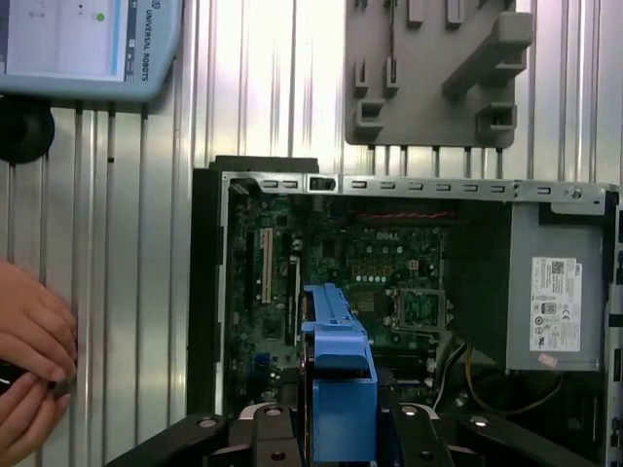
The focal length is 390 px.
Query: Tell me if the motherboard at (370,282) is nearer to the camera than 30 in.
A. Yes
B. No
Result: A
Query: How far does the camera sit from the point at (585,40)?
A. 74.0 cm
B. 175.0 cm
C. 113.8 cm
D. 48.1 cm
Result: D
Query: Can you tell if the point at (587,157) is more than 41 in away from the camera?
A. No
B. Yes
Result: A
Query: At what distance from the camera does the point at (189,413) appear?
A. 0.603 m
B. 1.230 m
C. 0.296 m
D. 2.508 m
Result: C
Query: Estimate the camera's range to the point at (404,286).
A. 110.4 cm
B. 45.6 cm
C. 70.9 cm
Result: B
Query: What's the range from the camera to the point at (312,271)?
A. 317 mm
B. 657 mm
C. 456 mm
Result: C
